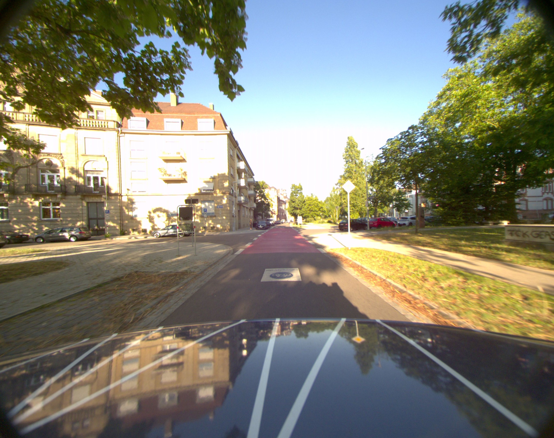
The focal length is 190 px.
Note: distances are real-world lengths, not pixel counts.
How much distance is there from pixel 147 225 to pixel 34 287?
957 inches

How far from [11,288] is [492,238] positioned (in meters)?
17.9

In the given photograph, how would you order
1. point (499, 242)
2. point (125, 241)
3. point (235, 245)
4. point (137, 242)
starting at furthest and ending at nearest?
point (125, 241) → point (137, 242) → point (235, 245) → point (499, 242)

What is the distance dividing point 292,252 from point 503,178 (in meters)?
23.6

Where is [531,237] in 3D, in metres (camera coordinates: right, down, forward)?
(8.30, 0.53, 6.36)

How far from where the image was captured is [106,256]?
924 cm

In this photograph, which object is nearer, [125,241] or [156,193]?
[125,241]

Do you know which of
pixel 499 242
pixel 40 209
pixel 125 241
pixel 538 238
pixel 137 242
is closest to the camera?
pixel 538 238

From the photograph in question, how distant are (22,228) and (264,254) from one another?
32.6 meters

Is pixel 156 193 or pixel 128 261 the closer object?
pixel 128 261

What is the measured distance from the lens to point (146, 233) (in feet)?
86.4

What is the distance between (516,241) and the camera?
684 cm

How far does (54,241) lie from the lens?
21.2m

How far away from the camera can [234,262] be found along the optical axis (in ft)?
25.4

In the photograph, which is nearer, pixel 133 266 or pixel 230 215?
pixel 133 266

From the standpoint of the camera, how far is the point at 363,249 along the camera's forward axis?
918 centimetres

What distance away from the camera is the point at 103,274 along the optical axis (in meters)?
6.09

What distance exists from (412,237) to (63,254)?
19.1 meters

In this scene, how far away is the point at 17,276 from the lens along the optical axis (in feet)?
18.6

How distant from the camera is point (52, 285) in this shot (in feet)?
16.9

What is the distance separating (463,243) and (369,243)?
12.3 ft

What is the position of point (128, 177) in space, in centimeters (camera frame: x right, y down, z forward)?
(-2003, -585, 2597)

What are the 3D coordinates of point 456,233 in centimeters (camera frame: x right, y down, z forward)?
(1088, 75, 1190)
